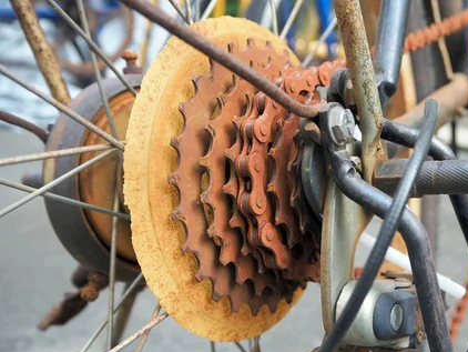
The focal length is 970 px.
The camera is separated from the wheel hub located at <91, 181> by 485 millimetres.
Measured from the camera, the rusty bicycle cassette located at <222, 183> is 444 millimetres away.
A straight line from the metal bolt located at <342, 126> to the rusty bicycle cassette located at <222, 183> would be 62 millimetres long.
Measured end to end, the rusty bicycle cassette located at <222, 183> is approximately 147 millimetres.
